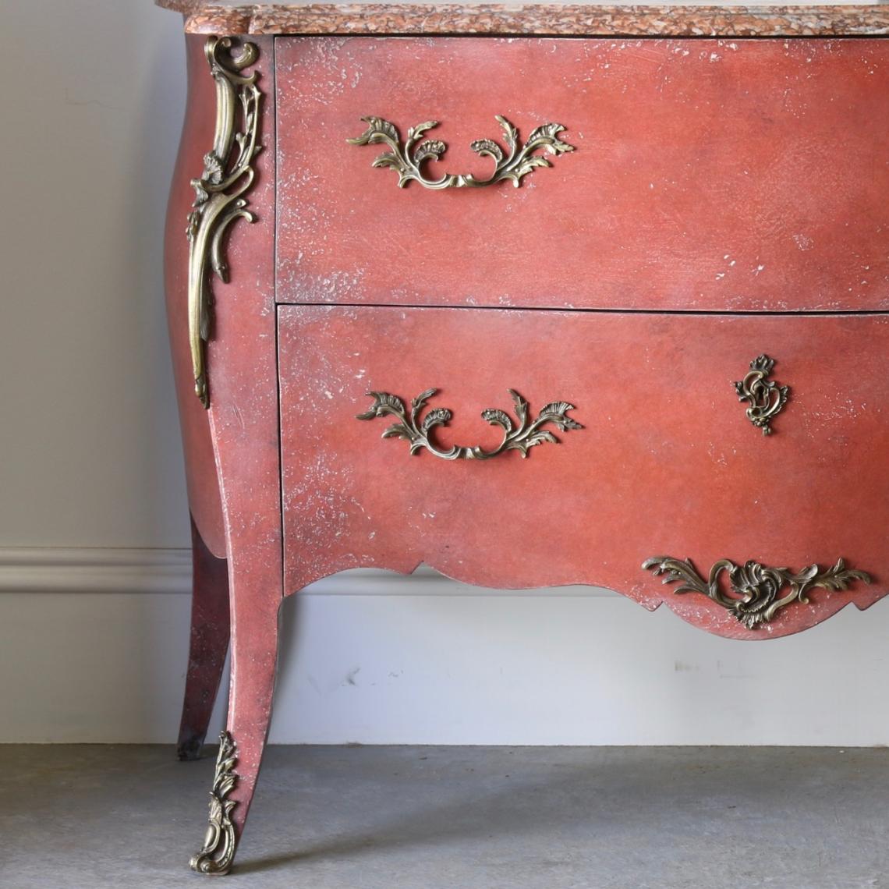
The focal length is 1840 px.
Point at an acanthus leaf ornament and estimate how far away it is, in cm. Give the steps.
Pixel: (221, 189)
Opposite edges: (202, 402), (245, 43)
Span in pixels = sqrt((245 - 202)^2 + (402 - 43)^2) = 362 px
Physical span: about 32.8 cm
Distance = focal length * physical span / span in pixels = 1840 * 32.8 / 362 = 166.7 cm
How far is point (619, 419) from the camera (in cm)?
167.8
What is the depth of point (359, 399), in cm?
169.9
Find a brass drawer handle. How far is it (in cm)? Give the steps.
Pixel: (436, 148)
Opposite edges: (347, 139), (572, 150)
Span in pixels = sqrt((572 - 347)^2 + (150 - 139)^2) = 225 px
Physical span: about 20.1 cm
Distance = focal length * physical span / span in pixels = 1840 * 20.1 / 225 = 164.4 cm
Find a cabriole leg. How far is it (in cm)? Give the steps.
Pixel: (241, 731)
Opposite edges: (217, 872), (267, 597)
Span in pixels = sqrt((267 - 217)^2 + (872 - 597)^2) = 280 px
Physical span: about 27.1 cm
Distance = focal length * physical span / span in pixels = 1840 * 27.1 / 280 = 178.1 cm
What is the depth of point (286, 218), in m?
1.669
